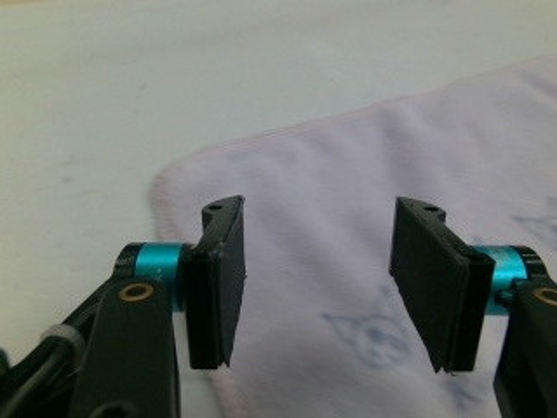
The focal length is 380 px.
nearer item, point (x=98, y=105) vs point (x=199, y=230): point (x=199, y=230)
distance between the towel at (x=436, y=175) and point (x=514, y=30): 18cm
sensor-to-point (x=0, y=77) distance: 18cm
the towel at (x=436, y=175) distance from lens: 18cm
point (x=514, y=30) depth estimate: 27cm
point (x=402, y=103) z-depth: 20cm
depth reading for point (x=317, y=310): 13cm
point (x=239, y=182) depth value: 16cm
